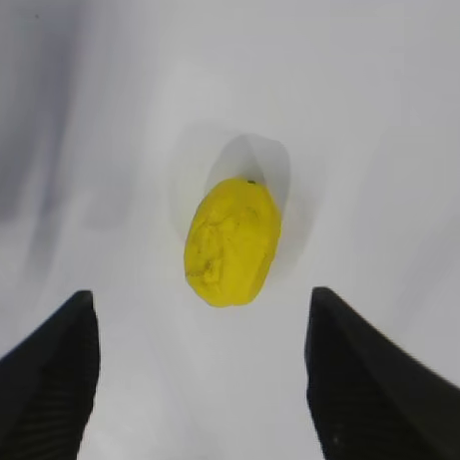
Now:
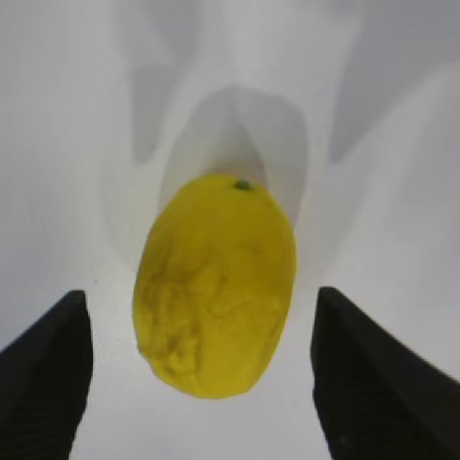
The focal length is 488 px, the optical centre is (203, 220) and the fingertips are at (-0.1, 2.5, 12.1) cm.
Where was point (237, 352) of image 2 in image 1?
[243, 271]
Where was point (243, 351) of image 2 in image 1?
[246, 271]
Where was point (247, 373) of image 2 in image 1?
[248, 287]
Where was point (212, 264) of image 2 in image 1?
[232, 216]
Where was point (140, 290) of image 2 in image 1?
[191, 235]
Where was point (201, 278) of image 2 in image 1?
[226, 222]
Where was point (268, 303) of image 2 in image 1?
[261, 241]
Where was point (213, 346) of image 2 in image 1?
[229, 265]
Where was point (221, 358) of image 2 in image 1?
[234, 272]
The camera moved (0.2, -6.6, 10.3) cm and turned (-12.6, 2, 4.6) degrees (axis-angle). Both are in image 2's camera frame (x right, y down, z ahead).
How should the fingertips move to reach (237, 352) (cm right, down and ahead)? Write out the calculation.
Match in image 1: (243, 271)
Lens distortion: small
Without the rotation = (243, 271) rotated by (12.6, -2, -4.6) degrees = (226, 161)
Disparity in y = 161 - 352 = -191 px
Pixels from centre = 161 - 220 = -59 px
Depth = (focal length * move down - pixels from centre * move ahead) / disparity = (488 * (-6.6) - (-59) * 10.3) / (-191) = (-3220.8 - (-607.7)) / (-191) = -2613.1 / (-191) = 13.7 cm
Right of the camera = (x - centre x) * depth / focal length = (237 - 203) * 13.7 / 488 = 1.0 cm
Down from the camera = (y - centre y) * depth / focal length = (352 - 220) * 13.7 / 488 = 3.7 cm
Offset = (right, down, depth) - fingertips = (1.0, 3.7, 13.7) - (-0.1, 2.5, 12.1) = (1.1, 1.2, 1.6) cm
Would the fingertips close on that exact spot? maybe
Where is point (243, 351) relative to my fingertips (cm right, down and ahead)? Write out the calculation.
Match in image 1: (246, 271)
Lens distortion: small
Without the rotation = (246, 271) rotated by (12.6, -2, -4.6) degrees = (229, 160)
Disparity in y = 160 - 351 = -191 px
Pixels from centre = 160 - 220 = -60 px
Depth = (focal length * move down - pixels from centre * move ahead) / disparity = (488 * (-6.6) - (-60) * 10.3) / (-191) = (-3220.8 - (-618)) / (-191) = -2602.8 / (-191) = 13.6 cm
Right of the camera = (x - centre x) * depth / focal length = (243 - 203) * 13.6 / 488 = 1.1 cm
Down from the camera = (y - centre y) * depth / focal length = (351 - 220) * 13.6 / 488 = 3.7 cm
Offset = (right, down, depth) - fingertips = (1.1, 3.7, 13.6) - (-0.1, 2.5, 12.1) = (1.2, 1.2, 1.5) cm
Would the fingertips close on that exact spot? maybe
